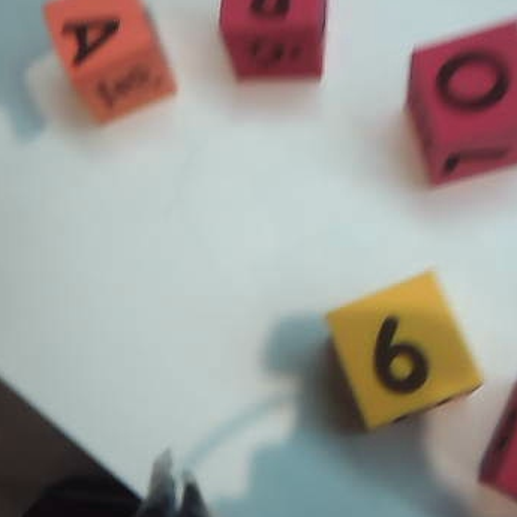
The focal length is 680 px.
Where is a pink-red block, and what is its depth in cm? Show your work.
Position in the image: (480, 108)
Opposite edges: (459, 37), (497, 167)
Apparent size = √((497 − 459)² + (167 − 37)²) = 135 px
True size ≈ 6.5 cm
Depth = focal length × true size ÷ apparent size = 680 × 6.5 ÷ 135 = 32.7 cm
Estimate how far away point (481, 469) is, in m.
0.308
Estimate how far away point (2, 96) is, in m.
0.424
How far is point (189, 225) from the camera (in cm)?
37.4
